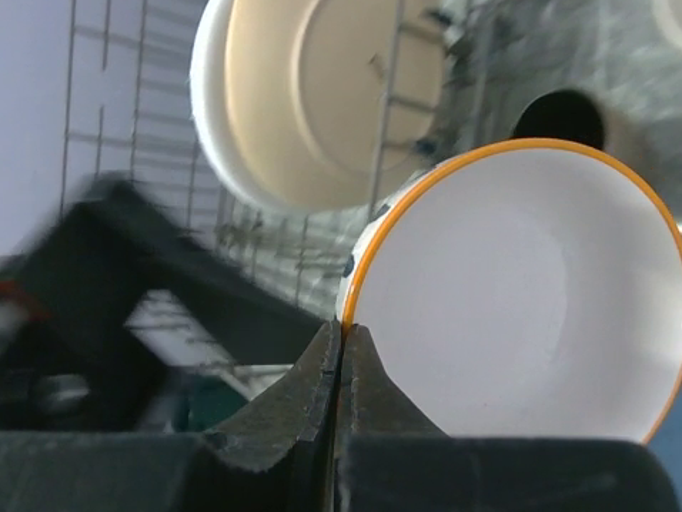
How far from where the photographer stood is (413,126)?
414mm

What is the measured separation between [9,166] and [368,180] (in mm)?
531

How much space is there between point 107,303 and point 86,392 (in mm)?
36

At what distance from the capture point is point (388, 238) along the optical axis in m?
0.150

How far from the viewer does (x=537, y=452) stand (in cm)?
3.3

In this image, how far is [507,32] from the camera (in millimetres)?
459

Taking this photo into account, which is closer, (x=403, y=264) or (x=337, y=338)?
(x=337, y=338)

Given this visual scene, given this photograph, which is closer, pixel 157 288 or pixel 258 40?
pixel 157 288

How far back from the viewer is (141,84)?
2.537 ft

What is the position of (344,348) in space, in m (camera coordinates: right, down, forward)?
(0.001, 0.021, 0.124)

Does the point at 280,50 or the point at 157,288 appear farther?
the point at 280,50

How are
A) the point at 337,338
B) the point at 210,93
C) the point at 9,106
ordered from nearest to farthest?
the point at 337,338 < the point at 210,93 < the point at 9,106

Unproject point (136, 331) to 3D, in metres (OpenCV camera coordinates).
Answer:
(-0.085, 0.032, 0.236)

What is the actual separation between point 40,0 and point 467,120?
554 mm

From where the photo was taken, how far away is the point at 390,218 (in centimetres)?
14.5

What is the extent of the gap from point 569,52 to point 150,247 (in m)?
0.346

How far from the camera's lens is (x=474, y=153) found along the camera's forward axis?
146mm

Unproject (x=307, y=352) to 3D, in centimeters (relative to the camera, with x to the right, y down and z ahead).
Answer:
(-0.7, 2.1, 11.9)

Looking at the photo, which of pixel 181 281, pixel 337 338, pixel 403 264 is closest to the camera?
pixel 337 338

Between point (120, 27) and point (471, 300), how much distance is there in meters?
0.735

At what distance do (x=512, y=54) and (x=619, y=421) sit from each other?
1.191 ft

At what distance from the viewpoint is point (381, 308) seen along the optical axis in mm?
157

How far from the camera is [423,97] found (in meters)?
0.414
